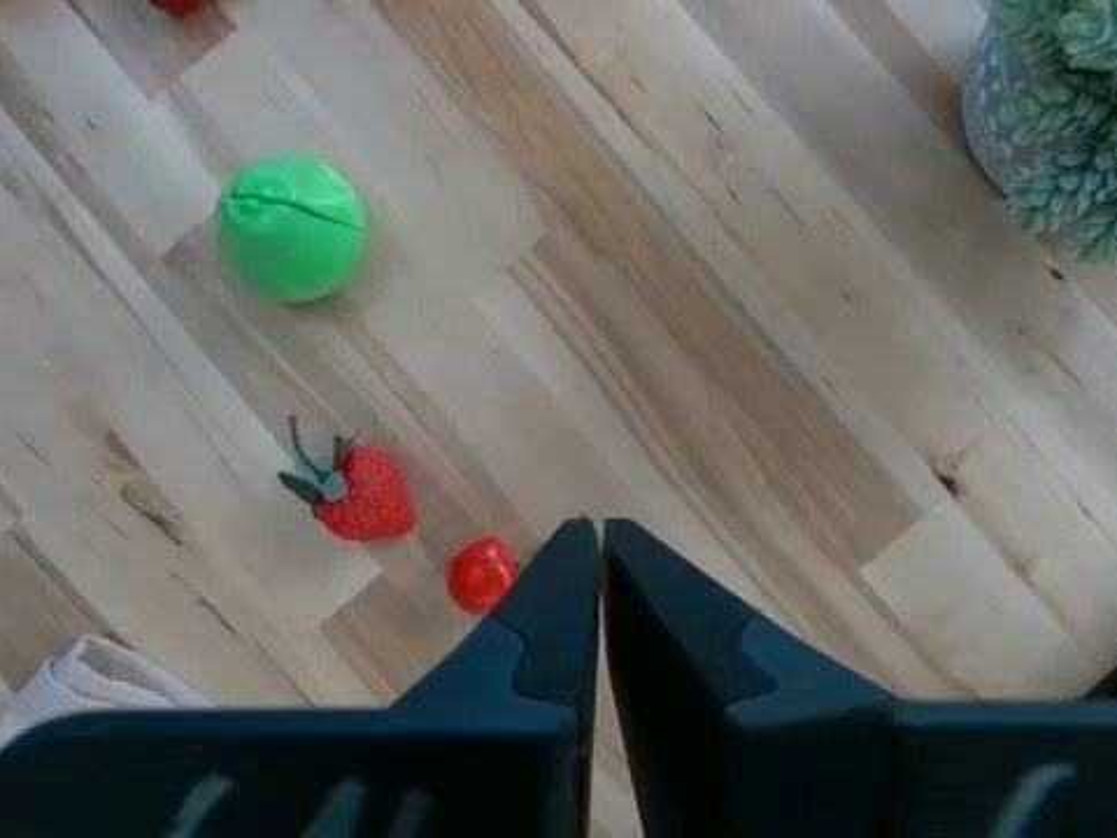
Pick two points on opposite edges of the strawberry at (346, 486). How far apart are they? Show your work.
Physical size ≈ 3.1 cm
Endpoints: (331, 531), (361, 445)
Apparent size = √((361 - 331)² + (531 - 445)²) = 91 px
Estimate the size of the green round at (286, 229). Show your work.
Physical size ≈ 4.6 cm
Endpoints: (219, 229), (364, 229)
Apparent size = 364 - 219 = 145 px
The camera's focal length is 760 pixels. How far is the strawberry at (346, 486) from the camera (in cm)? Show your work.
Distance = focal length × physical size / apparent size = 760 × 3.1 / 91 = 25.9 cm
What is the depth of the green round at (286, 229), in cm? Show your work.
Distance = focal length × physical size / apparent size = 760 × 4.6 / 145 = 24.1 cm
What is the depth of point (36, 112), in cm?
28.2
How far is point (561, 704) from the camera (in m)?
0.058
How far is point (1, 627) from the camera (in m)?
0.273
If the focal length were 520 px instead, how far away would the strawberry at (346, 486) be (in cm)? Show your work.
Distance = focal length × physical size / apparent size = 520 × 3.1 / 91 = 17.7 cm
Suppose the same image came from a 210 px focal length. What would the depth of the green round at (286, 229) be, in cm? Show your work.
Distance = focal length × physical size / apparent size = 210 × 4.6 / 145 = 6.7 cm
